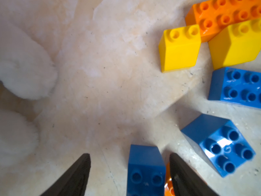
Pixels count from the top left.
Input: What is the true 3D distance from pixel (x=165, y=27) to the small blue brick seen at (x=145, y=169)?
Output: Close to 13.9 cm.
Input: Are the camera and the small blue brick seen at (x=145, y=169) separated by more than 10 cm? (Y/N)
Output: N.
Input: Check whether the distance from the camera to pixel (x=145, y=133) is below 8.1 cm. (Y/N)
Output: N.
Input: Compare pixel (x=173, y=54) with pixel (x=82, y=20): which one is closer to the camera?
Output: Closer: pixel (x=173, y=54)
